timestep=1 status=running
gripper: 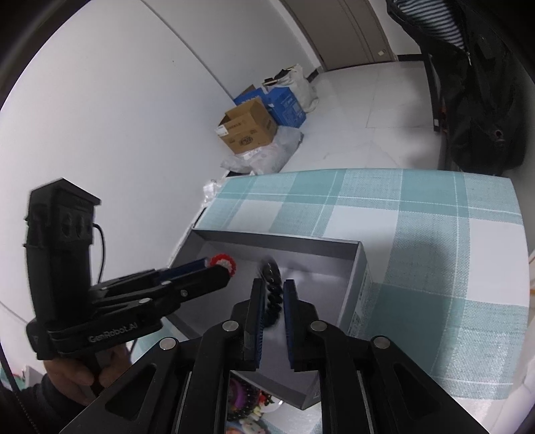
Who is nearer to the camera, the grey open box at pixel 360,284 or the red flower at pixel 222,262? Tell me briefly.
The grey open box is in front.
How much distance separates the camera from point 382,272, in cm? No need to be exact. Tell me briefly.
I'd say 15 cm.
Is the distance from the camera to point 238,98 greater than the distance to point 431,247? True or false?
true
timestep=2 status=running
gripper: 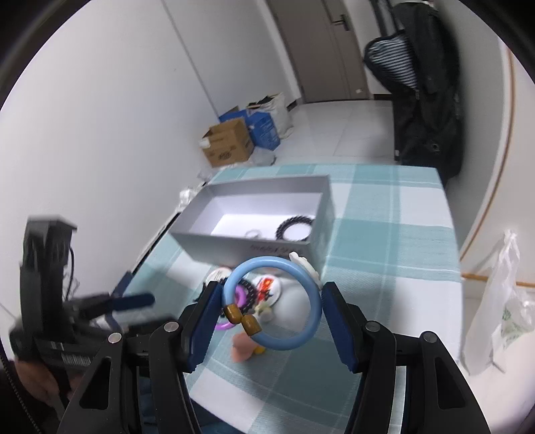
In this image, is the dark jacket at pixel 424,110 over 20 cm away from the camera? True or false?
true
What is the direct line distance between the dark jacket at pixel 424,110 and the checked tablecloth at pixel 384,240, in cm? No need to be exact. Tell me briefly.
My estimate is 33 cm.
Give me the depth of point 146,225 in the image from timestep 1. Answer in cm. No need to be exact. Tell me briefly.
88 cm, roughly.
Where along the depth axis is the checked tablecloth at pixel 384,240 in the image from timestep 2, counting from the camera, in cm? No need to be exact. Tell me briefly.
20 cm or so.
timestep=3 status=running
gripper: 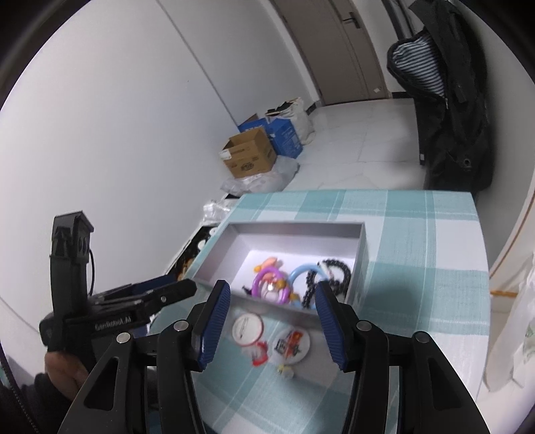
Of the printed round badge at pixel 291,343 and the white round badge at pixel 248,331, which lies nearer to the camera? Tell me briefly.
Going with the printed round badge.
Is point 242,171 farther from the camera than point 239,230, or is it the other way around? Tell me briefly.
point 242,171
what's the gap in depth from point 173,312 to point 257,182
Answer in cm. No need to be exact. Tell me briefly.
by 82 cm
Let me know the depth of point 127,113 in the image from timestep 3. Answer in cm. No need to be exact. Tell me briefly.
The camera is 70 cm from point 127,113 in the image from timestep 3.
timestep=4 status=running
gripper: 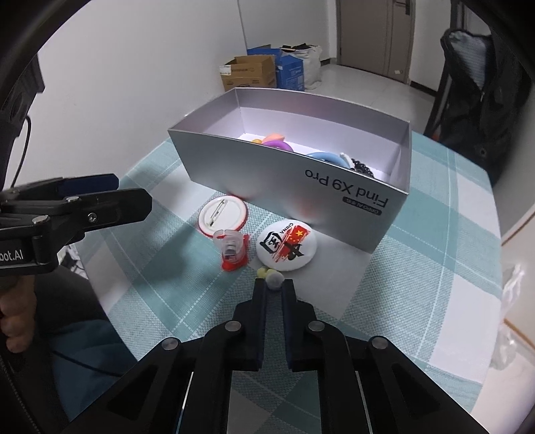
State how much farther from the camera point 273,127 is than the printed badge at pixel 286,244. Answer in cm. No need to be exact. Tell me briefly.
7 cm more distance.
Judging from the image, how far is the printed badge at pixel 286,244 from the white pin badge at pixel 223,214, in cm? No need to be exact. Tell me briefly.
About 6 cm apart.
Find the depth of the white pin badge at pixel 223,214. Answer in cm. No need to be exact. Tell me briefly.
Approximately 16 cm.
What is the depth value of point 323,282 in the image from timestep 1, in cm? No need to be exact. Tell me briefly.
17 cm, roughly.
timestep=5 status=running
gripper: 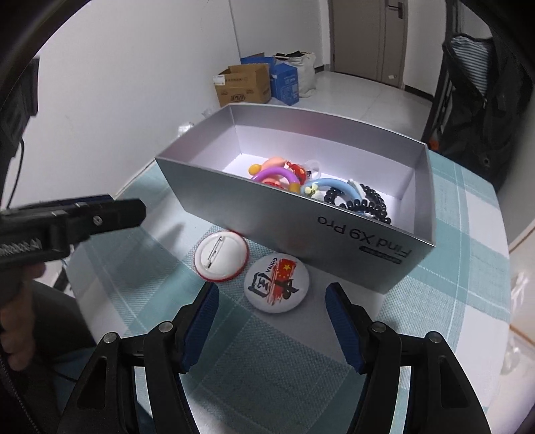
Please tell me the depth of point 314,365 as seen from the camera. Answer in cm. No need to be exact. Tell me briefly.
The camera is 10 cm from point 314,365.
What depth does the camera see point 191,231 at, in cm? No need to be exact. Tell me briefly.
16 cm, roughly.
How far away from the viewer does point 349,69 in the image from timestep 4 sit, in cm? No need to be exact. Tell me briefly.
Roughly 160 cm from the viewpoint.
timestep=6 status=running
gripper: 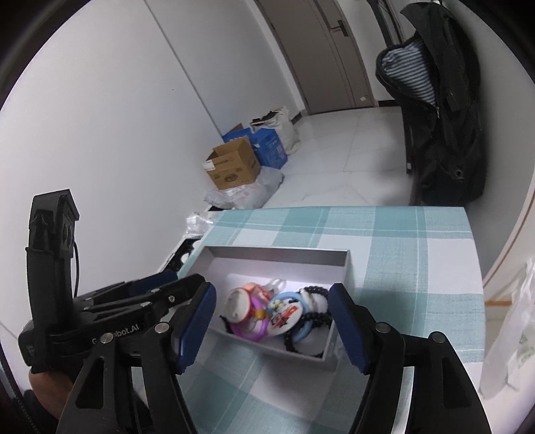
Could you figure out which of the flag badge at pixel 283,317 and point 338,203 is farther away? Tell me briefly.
point 338,203
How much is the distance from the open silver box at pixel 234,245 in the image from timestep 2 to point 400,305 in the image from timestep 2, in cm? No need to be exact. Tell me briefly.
The distance is about 17 cm.
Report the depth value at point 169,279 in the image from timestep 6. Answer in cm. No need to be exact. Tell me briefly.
The depth is 20 cm.
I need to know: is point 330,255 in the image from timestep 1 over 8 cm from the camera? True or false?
true
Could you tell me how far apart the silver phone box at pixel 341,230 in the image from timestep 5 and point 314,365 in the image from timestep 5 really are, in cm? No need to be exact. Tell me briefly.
8 cm or so.
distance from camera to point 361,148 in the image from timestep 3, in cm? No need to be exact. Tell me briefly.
I'd say 116 cm.
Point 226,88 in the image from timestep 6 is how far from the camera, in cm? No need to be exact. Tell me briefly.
That's 125 cm.
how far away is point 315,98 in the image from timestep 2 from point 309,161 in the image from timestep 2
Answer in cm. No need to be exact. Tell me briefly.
About 153 cm.
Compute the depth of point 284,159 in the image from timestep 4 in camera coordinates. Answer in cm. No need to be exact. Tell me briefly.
The camera is 11 cm from point 284,159 in the image from timestep 4.
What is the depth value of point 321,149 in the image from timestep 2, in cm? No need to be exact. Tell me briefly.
I'd say 124 cm.
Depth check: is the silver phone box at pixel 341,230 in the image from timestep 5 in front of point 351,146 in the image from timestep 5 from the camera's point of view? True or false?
true
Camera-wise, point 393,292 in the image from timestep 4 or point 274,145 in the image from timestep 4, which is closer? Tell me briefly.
Point 393,292 in the image from timestep 4, it seems.
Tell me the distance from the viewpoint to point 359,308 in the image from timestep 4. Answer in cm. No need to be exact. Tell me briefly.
Somewhere near 11 cm.
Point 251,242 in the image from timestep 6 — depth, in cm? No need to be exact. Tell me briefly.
Close to 32 cm.
